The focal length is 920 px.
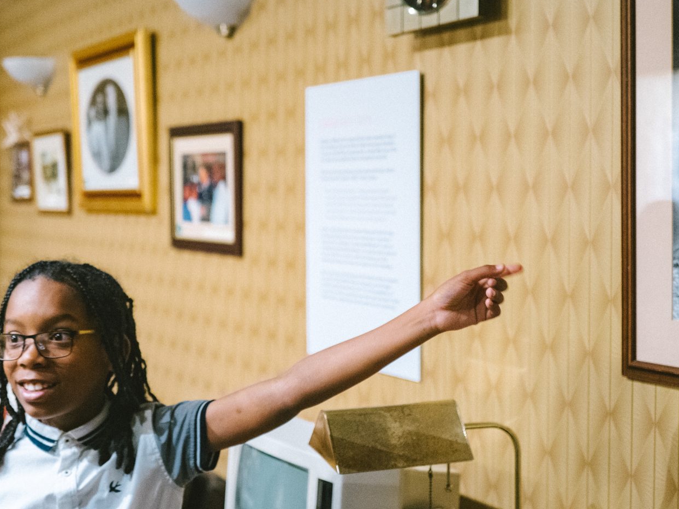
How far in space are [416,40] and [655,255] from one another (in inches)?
32.5

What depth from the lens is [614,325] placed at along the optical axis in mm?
1730

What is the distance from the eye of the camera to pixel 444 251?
2.11 metres

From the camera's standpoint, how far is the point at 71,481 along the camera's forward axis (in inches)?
58.0

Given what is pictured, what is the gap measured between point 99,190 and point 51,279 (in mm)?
2350

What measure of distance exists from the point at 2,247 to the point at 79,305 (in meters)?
3.90

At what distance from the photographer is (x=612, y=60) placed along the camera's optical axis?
1.70 metres

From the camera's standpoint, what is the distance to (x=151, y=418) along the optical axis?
1549mm

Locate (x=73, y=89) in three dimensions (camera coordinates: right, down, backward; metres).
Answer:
(-1.15, -0.71, -3.99)

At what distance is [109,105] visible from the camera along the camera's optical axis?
12.0ft

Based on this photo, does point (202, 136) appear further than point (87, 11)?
No

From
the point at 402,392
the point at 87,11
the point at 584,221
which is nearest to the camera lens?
the point at 584,221

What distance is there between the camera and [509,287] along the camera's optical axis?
1924 mm

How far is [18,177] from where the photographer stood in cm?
482

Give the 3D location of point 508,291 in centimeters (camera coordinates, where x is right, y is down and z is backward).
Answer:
(35, 8, -195)

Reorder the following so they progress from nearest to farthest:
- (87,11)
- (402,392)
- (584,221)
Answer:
1. (584,221)
2. (402,392)
3. (87,11)

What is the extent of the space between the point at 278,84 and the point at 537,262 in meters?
1.11

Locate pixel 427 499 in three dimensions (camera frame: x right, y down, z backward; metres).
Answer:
(0.18, 0.51, -1.93)

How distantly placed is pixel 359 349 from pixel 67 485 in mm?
531

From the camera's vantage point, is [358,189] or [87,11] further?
[87,11]

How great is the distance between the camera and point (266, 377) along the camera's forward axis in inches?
110

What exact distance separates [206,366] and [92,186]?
117cm

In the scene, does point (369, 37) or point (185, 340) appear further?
point (185, 340)
